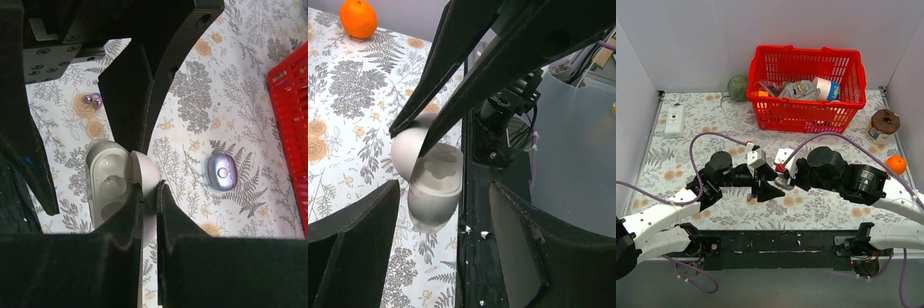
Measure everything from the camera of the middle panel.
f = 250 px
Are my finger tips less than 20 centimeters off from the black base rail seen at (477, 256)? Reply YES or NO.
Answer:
NO
